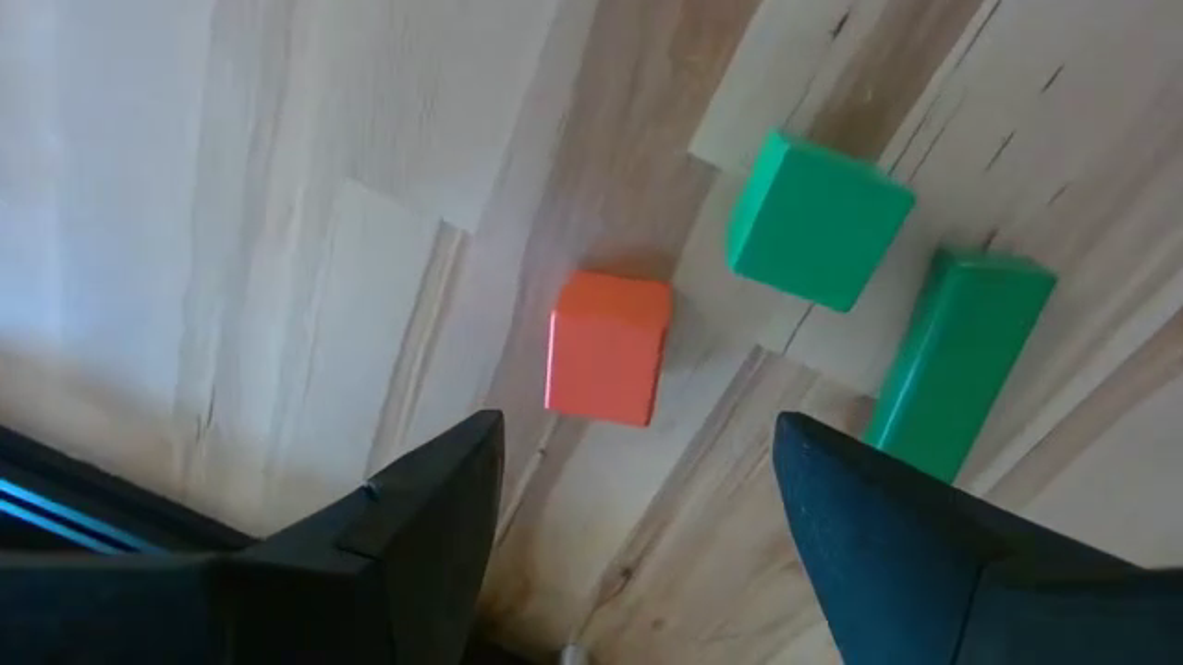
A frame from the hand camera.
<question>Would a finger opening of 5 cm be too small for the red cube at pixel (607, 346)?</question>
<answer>nope</answer>
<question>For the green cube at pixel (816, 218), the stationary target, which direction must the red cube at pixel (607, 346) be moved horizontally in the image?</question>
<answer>right</answer>
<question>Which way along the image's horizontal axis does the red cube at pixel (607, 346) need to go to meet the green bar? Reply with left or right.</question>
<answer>right</answer>
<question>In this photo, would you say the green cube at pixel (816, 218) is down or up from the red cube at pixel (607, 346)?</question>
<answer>up</answer>
